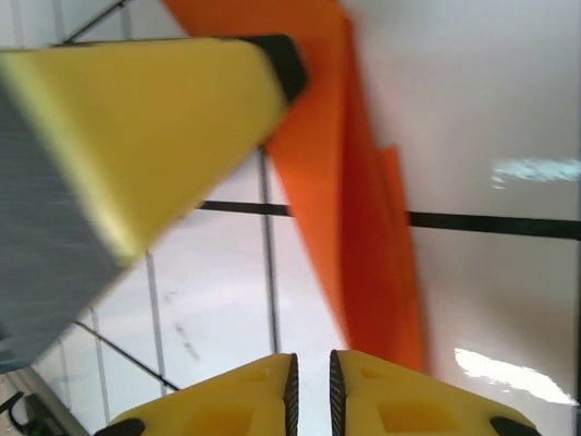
Q1. Given the point at <376, 288> and the point at <538, 370>, return the one farther from the camera.
A1. the point at <376, 288>

Q2. At what distance from the camera does the point at <115, 366> appear? Round it. Spell it out.
A2. thirty centimetres

Q3. how far apart the point at <176, 331> and the point at <538, 370>
Round it. Spell it out.
A3. seventeen centimetres

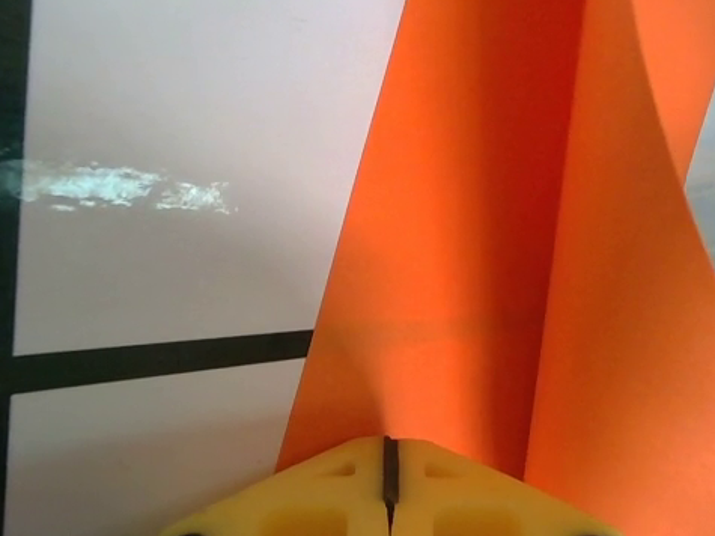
Q4. Given the point at <178, 158> and the point at <607, 470>, return the one farther from the camera.
A4. the point at <607, 470>

Q5. At what distance from the camera does the point at <515, 292> appear? Round it. Spell it out.
A5. eleven centimetres

Q6. how far apart the point at <178, 158> and the point at <515, 292>
Round it. Spell it out.
A6. seven centimetres

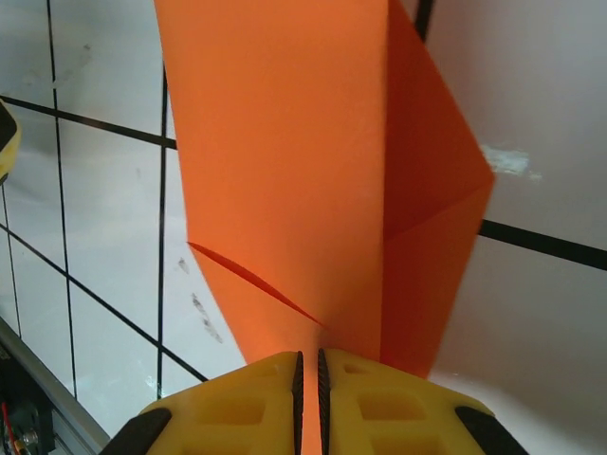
Q7. Given the point at <424, 137> and the point at <105, 412>, return the one farther from the camera.
A7. the point at <105, 412>

Q8. At what distance from the camera does the point at <395, 253> appear? Round it. Spell it out.
A8. nine centimetres

Q9. how far apart the point at <395, 253> and the point at <497, 129>
Round it. Spell it out.
A9. four centimetres

